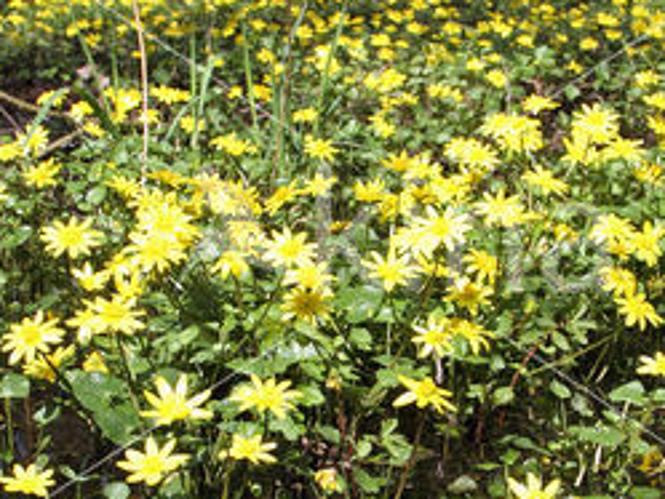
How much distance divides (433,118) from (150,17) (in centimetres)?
226

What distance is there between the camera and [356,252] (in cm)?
249

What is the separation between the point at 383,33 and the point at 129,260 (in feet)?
11.7

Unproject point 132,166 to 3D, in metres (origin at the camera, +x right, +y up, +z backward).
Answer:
(-0.51, 0.21, -3.31)

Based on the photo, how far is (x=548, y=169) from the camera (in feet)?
10.6

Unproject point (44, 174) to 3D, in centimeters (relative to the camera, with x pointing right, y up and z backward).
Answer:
(-66, 17, -296)

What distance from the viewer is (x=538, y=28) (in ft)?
18.6

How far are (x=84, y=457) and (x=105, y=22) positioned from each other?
322cm

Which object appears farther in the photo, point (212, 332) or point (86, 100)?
point (86, 100)

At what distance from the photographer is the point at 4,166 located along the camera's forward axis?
3883 millimetres

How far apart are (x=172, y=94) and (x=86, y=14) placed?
2331mm

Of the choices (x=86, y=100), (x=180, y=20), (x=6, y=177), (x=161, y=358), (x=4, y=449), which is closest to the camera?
(x=161, y=358)

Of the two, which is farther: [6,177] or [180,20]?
[180,20]

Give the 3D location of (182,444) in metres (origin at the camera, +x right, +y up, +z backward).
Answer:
(-0.23, -0.30, -1.96)

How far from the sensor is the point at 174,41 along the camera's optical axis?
565 cm

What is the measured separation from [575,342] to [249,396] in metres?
0.91

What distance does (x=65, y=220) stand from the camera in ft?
9.75

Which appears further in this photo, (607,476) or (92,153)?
(92,153)

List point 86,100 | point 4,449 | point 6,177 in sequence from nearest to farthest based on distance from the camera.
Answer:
point 4,449
point 6,177
point 86,100

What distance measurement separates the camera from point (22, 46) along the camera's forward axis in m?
5.91

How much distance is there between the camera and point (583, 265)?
262 cm

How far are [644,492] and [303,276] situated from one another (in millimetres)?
673

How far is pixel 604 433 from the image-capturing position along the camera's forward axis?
2142mm
